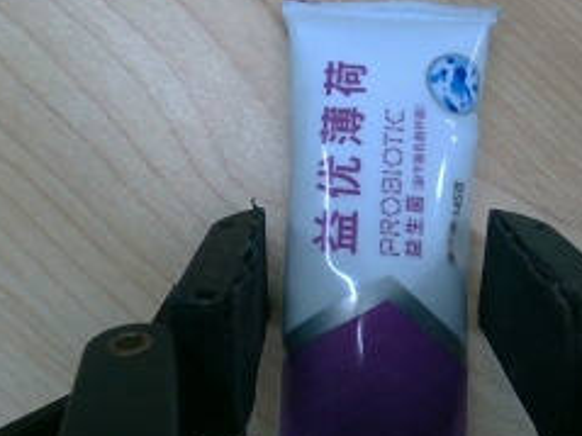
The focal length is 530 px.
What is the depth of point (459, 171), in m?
0.10
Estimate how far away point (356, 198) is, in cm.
9.7
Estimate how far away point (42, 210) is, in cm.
11.3
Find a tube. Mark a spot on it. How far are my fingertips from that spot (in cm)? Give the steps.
Where the fingertips would meet: at (372, 247), depth ~ 11.2 cm
Tube: at (385, 54), depth ~ 10.5 cm
Forward = object depth - fingertip depth = 10.5 - 11.2 = -0.7 cm
Right of the fingertips ~ 0.2 cm
Down from the fingertips ~ -3.9 cm
Straight-line distance = sqrt(forward**2 + right**2 + down**2) = sqrt((-0.7)**2 + 0.2**2 + (-3.9)**2) = 4.0 cm
